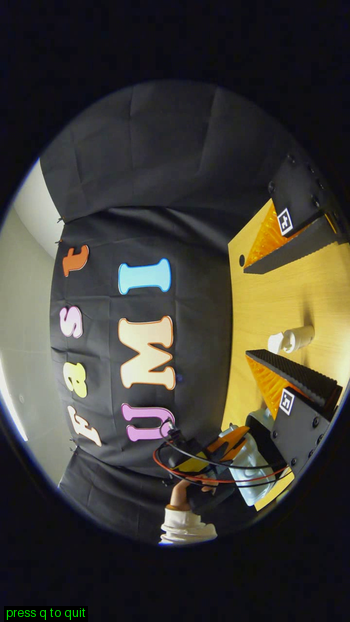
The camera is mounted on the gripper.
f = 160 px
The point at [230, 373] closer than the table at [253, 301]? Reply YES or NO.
NO.
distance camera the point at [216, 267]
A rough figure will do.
0.77 m.
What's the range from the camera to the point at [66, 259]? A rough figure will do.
0.75 m.
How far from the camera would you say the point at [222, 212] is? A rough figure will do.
0.80 m.
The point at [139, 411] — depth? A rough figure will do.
0.67 m.
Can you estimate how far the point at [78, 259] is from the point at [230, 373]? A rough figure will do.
1.24 m.
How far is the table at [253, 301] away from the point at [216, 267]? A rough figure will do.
0.31 m.
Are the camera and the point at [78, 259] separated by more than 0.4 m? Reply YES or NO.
YES.
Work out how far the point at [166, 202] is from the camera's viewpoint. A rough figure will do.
0.76 m.
